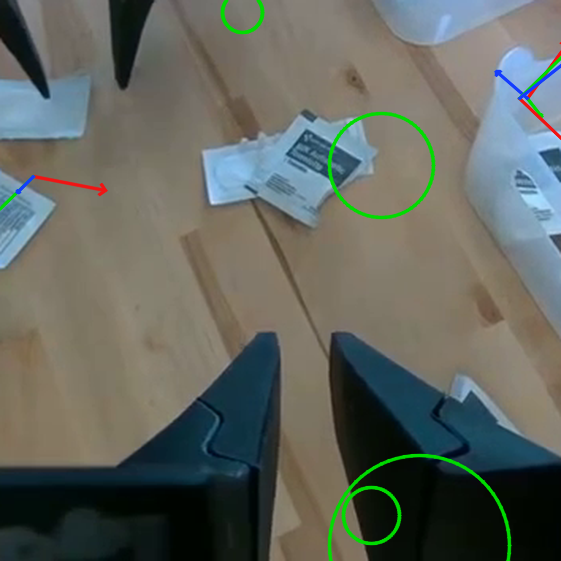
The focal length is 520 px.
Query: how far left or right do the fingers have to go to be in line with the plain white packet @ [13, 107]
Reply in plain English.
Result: Approximately 6.4 inches to the left.
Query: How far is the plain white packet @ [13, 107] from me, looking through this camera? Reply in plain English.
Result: Roughly 12.1 inches from the viewpoint.
